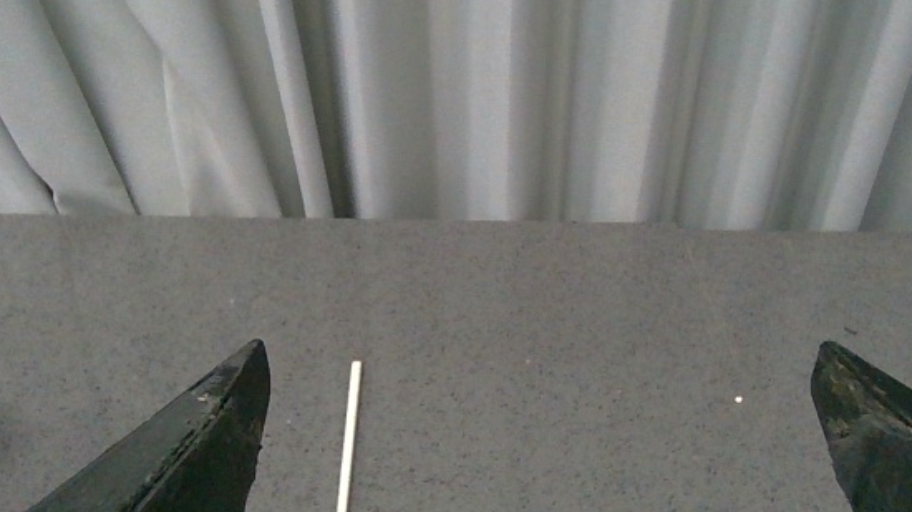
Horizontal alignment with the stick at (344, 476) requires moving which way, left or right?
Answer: Left, as far as I can tell.
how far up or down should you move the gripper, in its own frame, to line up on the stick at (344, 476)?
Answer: The gripper should go 285 mm down.
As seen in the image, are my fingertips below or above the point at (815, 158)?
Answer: The fingertips appear below the point at (815, 158) in the image.
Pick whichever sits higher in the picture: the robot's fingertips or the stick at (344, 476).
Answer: The robot's fingertips are higher in the picture.
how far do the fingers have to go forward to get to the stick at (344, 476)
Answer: 200 mm.
